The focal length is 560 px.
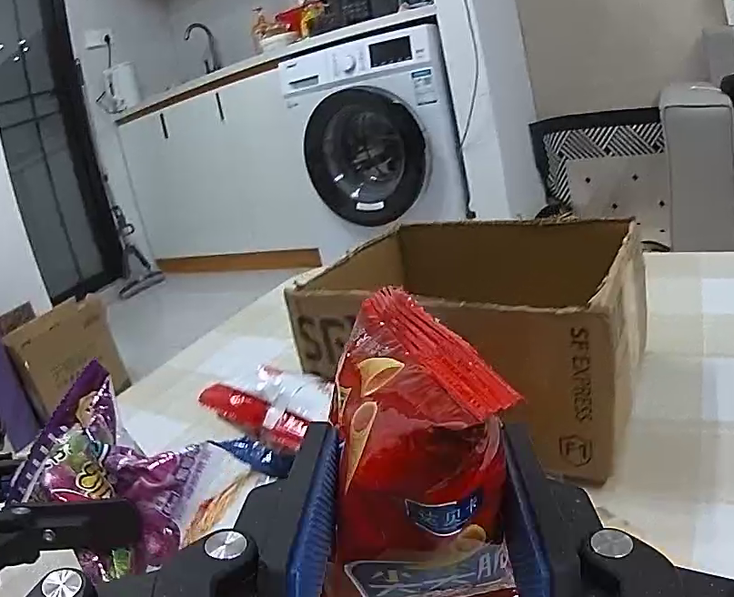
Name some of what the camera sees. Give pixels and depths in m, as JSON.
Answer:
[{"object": "washing machine", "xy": [371, 136], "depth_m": 1.978}, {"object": "red snack bag", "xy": [417, 446], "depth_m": 0.093}]

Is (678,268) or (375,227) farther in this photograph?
(375,227)

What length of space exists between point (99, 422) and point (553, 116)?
7.244 ft

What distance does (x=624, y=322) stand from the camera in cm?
27.1

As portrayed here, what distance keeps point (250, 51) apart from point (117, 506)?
3.006 m

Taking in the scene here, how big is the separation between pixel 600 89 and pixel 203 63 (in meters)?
2.227

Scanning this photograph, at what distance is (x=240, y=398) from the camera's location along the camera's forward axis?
284 millimetres

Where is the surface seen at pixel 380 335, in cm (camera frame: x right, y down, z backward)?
(0.3, 0.8, -11.6)

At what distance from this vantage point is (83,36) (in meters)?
2.538

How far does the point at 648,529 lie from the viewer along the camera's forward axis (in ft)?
0.763

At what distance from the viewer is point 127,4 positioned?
107.56 inches

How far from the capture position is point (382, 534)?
97 millimetres

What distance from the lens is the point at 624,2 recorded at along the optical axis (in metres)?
1.753

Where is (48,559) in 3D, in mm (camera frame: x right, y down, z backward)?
(-221, 175, -308)

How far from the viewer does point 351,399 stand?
0.358 ft

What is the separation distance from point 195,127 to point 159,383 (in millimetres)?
2261

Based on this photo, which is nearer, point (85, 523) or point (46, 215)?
point (85, 523)

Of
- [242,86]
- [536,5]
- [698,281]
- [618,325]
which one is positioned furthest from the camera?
[242,86]
